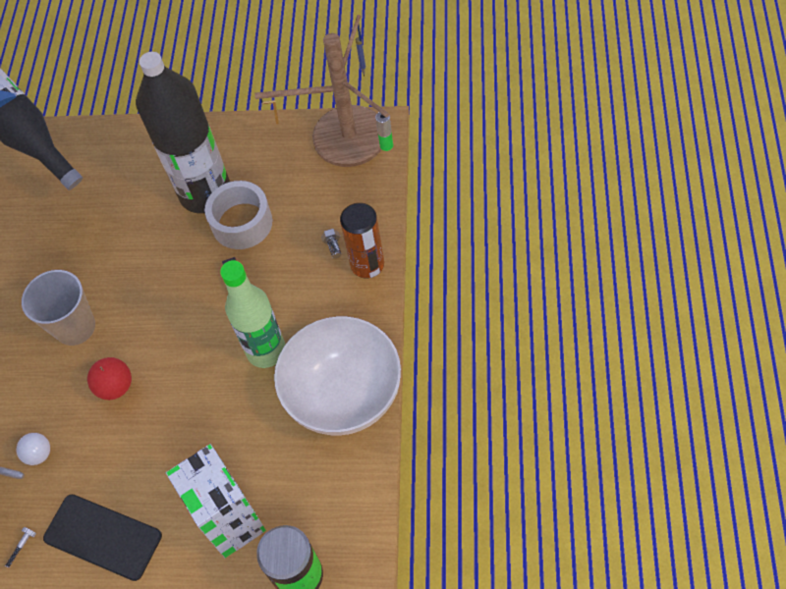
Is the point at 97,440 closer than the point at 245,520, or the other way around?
the point at 245,520

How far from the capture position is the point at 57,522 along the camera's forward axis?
4.597 feet

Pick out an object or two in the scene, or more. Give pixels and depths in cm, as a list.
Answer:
- bottle [31,133]: 154.8 cm
- bolt [332,241]: 157.5 cm

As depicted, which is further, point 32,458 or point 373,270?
point 373,270

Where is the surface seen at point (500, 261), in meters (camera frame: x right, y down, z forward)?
(0.237, -0.072, 2.255)

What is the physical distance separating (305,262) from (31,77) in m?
1.411

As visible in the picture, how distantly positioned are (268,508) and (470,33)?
1.567m

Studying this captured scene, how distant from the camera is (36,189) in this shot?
1.693 meters

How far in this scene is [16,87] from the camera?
1.560 metres

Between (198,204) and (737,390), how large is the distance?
114.6cm

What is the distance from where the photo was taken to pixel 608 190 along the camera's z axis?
2323 millimetres

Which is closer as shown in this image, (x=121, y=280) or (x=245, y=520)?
(x=245, y=520)

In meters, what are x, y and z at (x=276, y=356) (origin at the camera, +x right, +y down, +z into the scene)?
(-0.169, 0.091, 1.487)

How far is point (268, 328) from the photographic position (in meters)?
1.417

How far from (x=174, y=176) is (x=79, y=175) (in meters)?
0.150

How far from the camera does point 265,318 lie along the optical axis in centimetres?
139.4

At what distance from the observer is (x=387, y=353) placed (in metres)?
1.452

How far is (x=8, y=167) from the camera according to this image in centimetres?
172.1
